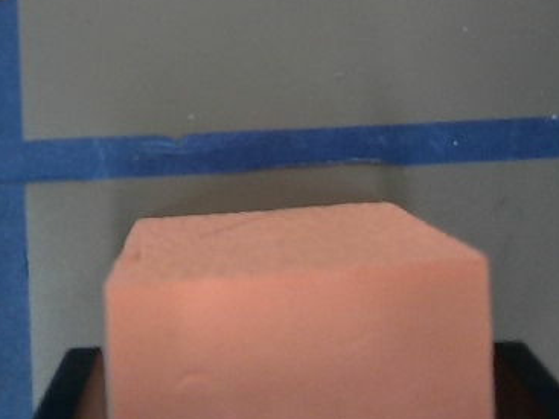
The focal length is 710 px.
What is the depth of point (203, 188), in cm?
16.7
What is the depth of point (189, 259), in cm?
12.4
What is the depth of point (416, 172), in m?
0.170
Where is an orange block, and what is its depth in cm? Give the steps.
Location: (305, 340)
Edge pixels: (106, 346), (490, 338)
Span in the image = √((490 − 106)² + (346 − 338)²) = 384 px
Actual span ≈ 6.2 cm
Depth = focal length × actual span ÷ span in the image = 710 × 6.2 ÷ 384 = 11.5 cm
